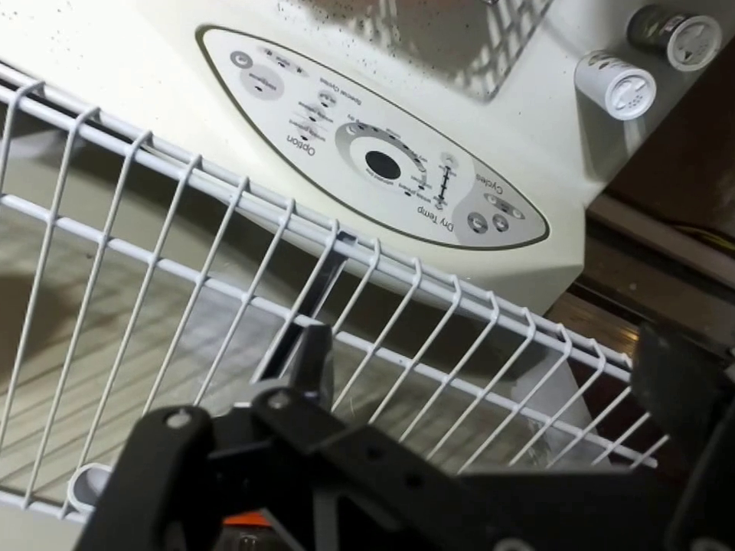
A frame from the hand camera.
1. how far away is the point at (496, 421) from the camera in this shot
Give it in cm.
In this image, the depth of the point at (496, 421) is roughly 79.0 cm.
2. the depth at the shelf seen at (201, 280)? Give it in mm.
From where the picture was taken, the shelf seen at (201, 280) is about 294 mm away.
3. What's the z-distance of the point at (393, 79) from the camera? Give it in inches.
Along the camera's viewing axis, the point at (393, 79) is 20.9 in out.
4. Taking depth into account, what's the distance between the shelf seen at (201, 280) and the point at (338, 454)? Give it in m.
A straight line from the shelf seen at (201, 280) to the point at (338, 454) would be 0.219 m long.
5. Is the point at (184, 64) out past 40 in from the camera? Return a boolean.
False
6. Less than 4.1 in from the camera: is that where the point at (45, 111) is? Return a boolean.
False
